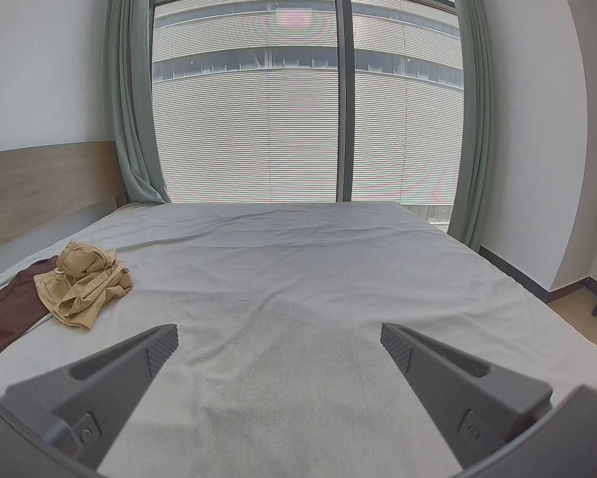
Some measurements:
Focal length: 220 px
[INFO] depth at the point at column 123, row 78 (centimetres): 93.0
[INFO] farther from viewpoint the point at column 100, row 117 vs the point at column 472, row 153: point at column 472, row 153
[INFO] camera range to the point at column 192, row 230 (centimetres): 93.6
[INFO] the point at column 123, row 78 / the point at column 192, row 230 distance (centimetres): 118.0
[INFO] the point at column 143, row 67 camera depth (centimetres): 95.2
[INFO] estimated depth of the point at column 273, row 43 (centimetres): 112.6
